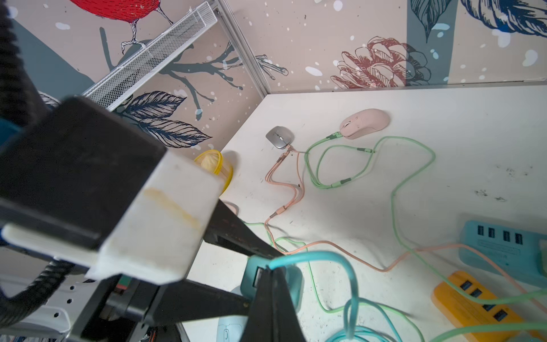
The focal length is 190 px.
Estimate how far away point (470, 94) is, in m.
0.398
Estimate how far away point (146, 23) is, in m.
0.565
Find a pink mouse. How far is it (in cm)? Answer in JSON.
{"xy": [367, 121], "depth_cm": 44.4}
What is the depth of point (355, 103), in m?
0.548
